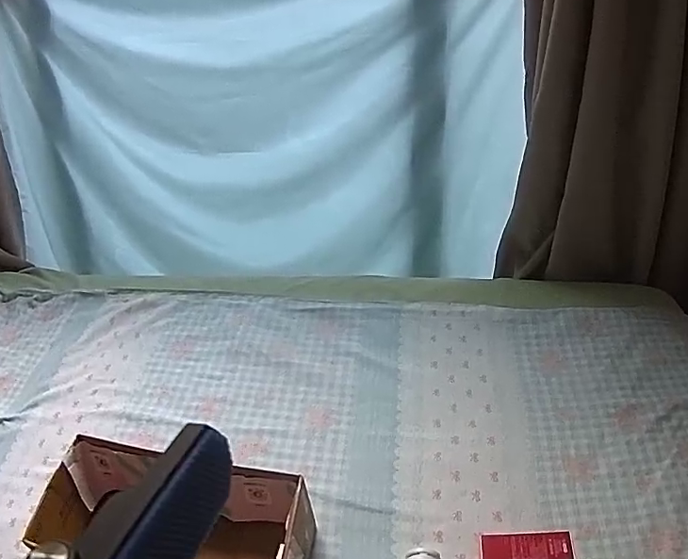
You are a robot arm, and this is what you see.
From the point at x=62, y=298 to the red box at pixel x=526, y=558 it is 99.5 cm.
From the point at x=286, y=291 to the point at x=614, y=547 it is 71.0 cm.
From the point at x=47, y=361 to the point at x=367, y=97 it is 80.0 cm.
